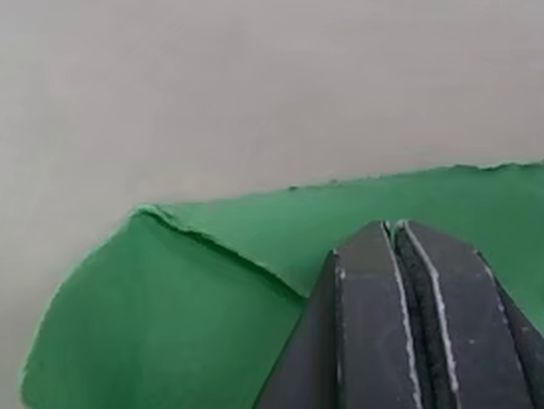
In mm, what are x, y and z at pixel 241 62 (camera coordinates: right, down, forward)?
(-5, -26, 144)

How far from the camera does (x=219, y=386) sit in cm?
9.2

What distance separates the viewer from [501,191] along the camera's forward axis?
11.9 centimetres

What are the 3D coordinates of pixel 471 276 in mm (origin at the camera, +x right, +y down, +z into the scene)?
(19, 7, 74)

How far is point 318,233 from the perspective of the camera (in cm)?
10.6

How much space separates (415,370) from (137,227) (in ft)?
0.174

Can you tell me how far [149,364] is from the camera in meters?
0.094

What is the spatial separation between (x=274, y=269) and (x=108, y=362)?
23 mm

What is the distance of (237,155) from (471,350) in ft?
0.239

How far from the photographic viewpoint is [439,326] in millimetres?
67

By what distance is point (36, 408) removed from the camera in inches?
3.34

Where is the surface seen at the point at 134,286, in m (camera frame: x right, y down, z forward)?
(-0.017, 0.010, 0.101)

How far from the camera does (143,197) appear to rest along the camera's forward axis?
127mm

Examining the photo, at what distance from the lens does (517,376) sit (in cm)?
6.3

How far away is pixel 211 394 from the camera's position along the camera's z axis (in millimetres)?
91
